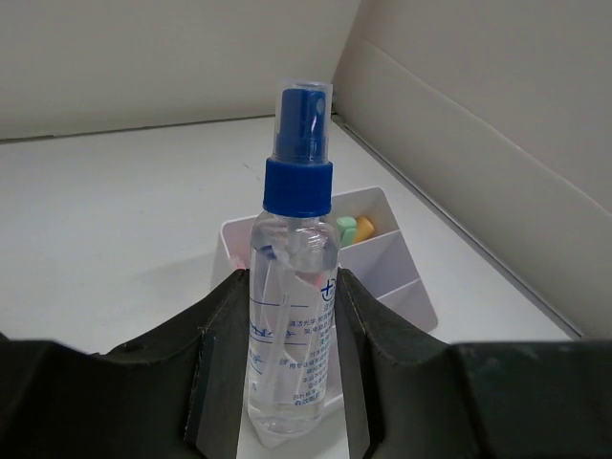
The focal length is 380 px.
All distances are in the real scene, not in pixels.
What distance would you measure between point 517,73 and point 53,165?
663 millimetres

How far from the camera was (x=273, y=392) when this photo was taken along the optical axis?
13.7 cm

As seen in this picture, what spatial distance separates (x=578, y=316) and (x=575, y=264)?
86mm

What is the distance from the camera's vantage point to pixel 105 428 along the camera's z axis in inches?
1.88

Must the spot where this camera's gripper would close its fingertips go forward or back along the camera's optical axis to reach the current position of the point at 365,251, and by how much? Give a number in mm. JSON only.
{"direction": "forward", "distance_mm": 231}

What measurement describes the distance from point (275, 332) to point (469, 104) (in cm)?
62.9

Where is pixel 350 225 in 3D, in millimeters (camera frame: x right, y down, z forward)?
(40, -9, 363)

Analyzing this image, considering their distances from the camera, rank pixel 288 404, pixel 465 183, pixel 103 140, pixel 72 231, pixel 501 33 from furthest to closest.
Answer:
pixel 465 183, pixel 501 33, pixel 103 140, pixel 72 231, pixel 288 404

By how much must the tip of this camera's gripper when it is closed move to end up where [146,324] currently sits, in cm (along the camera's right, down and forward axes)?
(-14.9, 7.0, 20.7)

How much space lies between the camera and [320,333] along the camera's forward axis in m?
0.13

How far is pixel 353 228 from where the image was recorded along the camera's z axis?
36.3cm

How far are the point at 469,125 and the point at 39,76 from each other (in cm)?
63.3

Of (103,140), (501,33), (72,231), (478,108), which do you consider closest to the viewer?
(72,231)

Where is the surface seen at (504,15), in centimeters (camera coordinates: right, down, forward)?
(29.3, -32.8, 55.4)

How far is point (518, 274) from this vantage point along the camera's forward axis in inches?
25.10

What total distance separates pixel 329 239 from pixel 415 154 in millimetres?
658

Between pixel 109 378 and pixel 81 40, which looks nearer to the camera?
pixel 109 378

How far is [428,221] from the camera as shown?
635 millimetres

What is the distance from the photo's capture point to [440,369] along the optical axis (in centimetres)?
3.9

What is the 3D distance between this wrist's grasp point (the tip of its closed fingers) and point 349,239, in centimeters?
22.1

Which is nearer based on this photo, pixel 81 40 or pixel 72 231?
pixel 72 231

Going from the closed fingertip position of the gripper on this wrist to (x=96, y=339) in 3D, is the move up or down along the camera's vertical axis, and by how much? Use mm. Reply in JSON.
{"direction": "down", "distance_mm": 78}

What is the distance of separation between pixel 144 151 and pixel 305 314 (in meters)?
0.49

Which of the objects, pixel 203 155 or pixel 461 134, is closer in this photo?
pixel 203 155

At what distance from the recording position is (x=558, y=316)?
596 mm

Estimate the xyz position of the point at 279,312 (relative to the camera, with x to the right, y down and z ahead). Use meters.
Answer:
(-0.010, 0.026, 0.124)

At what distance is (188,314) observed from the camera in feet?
0.32
